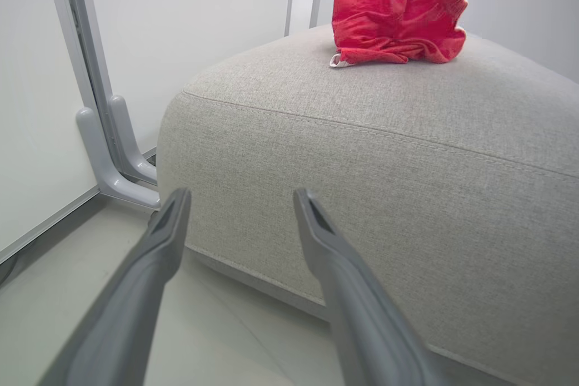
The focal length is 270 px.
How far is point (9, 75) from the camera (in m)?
0.377
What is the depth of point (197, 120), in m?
0.305
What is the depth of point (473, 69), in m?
0.296
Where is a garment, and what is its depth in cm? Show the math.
Location: (395, 20)
Edge pixels: (332, 26), (457, 26)
Span in the image = 457 - 332 = 125 px
Physical span ≈ 13.6 cm
Depth = focal length × physical span / span in the image = 270 × 13.6 / 125 = 29.4 cm
